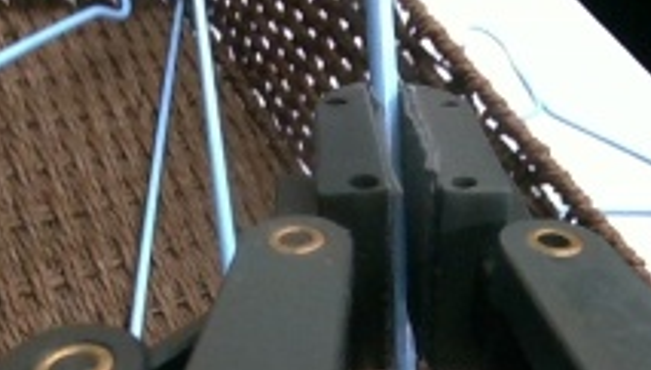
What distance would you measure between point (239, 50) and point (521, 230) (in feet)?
0.968

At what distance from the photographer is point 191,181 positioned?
0.308 metres

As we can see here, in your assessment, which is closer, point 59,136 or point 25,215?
point 25,215

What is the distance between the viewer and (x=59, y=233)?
26.0cm

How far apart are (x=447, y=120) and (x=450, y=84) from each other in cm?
15.6

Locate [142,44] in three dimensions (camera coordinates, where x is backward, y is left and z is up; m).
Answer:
(-0.354, 0.096, 0.074)

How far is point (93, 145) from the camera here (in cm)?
29.6

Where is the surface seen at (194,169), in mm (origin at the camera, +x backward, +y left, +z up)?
(-313, 61, 7)

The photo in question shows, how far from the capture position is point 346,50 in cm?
29.7

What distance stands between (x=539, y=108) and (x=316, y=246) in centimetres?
48.9

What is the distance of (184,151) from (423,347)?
0.790 ft

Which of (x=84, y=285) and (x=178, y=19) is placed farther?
(x=178, y=19)

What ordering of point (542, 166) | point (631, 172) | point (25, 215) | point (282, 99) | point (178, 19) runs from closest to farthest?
point (542, 166) → point (25, 215) → point (282, 99) → point (178, 19) → point (631, 172)

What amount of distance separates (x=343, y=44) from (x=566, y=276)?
0.238 metres

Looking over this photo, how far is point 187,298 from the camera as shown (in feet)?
0.874

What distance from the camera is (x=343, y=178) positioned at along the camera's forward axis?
9.2 centimetres

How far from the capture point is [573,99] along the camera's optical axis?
570 mm

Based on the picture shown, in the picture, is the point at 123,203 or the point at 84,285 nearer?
the point at 84,285

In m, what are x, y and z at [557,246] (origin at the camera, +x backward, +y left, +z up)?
(-0.081, -0.029, -0.008)

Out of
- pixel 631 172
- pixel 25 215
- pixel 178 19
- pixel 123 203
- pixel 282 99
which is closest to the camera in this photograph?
pixel 25 215

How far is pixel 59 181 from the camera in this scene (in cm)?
27.6

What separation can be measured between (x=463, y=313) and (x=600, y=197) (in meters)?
0.434

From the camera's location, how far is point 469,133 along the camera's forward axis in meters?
0.102
